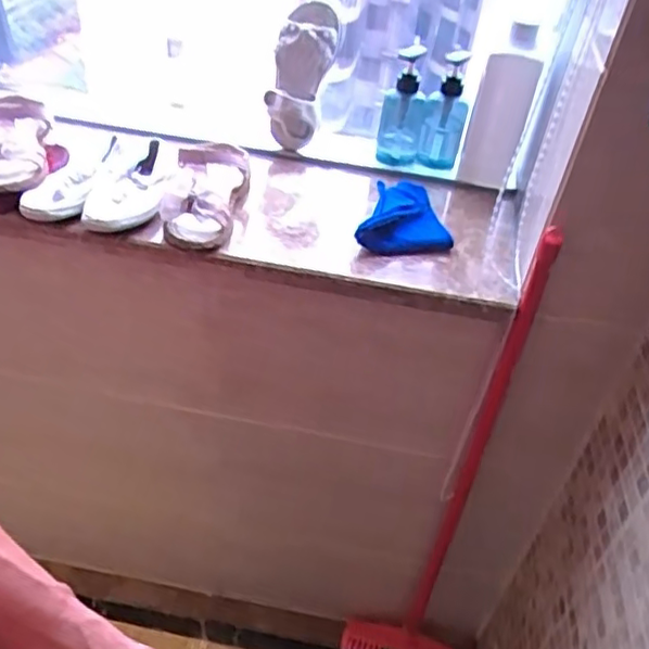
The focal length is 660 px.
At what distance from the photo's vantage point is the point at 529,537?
3.439 feet

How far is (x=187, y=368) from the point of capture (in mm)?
947

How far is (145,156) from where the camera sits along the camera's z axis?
0.844 m

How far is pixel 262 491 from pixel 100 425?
0.294 meters

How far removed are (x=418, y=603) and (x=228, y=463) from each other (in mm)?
427

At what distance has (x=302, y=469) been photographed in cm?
107.9

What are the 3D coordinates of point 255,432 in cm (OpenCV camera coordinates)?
(-10.8, 16.9, 103.9)

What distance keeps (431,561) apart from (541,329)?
48.9cm

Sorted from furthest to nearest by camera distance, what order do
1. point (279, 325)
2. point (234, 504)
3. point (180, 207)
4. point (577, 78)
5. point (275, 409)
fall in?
point (234, 504), point (275, 409), point (279, 325), point (180, 207), point (577, 78)

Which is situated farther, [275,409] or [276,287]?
[275,409]

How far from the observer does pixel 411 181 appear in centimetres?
95.1

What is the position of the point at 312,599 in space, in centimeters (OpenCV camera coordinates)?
(-2.4, 53.6, 129.5)

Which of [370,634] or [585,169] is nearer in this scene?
[585,169]

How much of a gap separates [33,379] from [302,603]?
2.211ft

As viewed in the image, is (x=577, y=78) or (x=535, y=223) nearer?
(x=577, y=78)

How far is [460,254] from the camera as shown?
83.0cm

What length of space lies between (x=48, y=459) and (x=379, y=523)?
0.597 m

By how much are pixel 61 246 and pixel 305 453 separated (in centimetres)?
47.8

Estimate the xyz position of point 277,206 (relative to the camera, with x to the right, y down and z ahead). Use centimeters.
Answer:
(-6.2, -15.4, 86.9)

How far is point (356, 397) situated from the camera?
3.056ft

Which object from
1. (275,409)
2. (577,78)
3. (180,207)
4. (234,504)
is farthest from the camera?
(234,504)

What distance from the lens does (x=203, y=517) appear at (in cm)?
121.3

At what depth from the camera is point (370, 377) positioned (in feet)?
2.951
